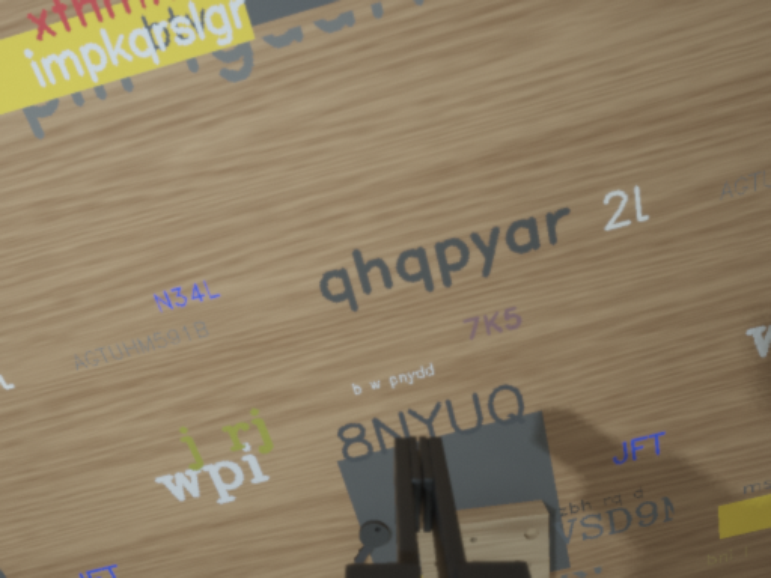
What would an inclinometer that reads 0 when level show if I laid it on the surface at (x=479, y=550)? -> 1°
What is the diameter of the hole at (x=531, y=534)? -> 9 mm
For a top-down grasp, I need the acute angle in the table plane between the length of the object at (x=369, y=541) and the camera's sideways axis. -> 55°
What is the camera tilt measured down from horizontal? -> 74°
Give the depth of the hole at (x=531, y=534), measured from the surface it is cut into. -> 3 mm
